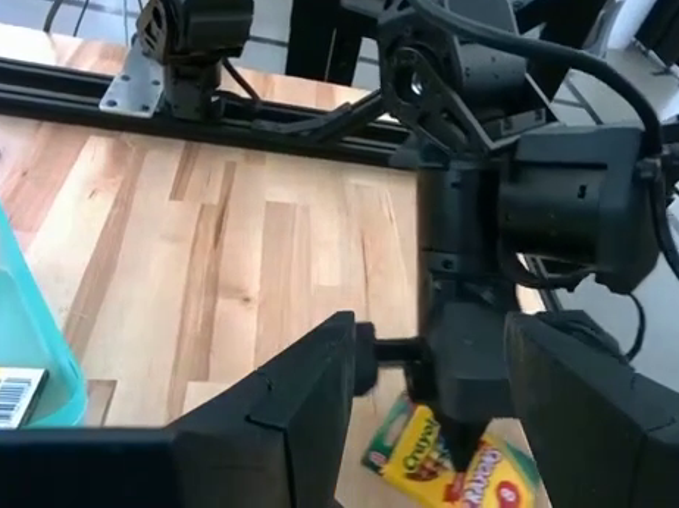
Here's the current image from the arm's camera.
<question>What left-right shift would put the TCP in line with the box located at (x=447, y=464)?</question>
<answer>Right: 31 mm</answer>
<question>remaining TCP advance to the box located at (x=447, y=464)?</question>
<answer>164 mm</answer>
<question>In the wrist-mounted camera's frame, is an up or a down shift needed to point at the box located at (x=447, y=464)?</question>
<answer>Down</answer>
